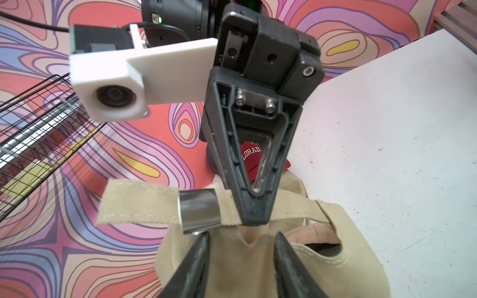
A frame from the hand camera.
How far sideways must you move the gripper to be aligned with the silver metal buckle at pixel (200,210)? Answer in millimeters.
left 19
